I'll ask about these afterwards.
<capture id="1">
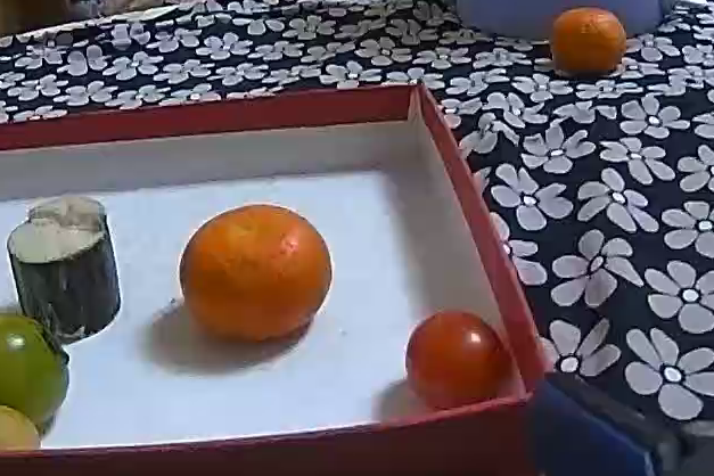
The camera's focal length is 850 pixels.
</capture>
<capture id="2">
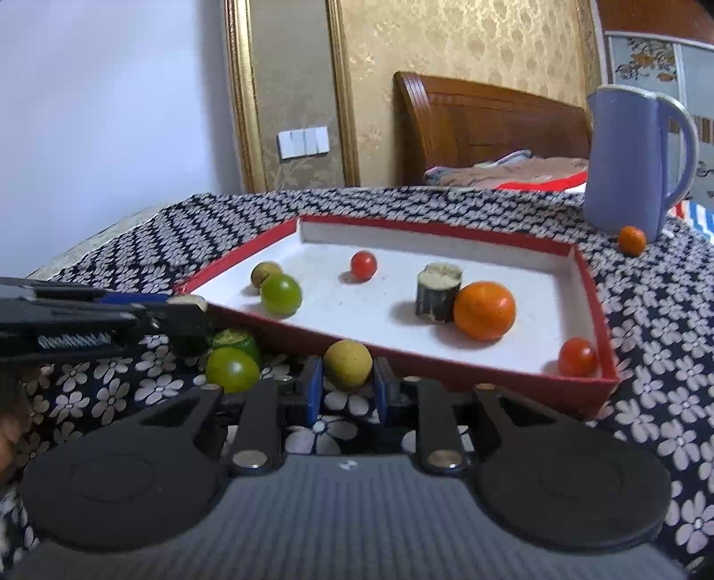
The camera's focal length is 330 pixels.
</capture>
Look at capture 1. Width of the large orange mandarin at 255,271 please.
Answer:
Maybe 4.5 centimeters.
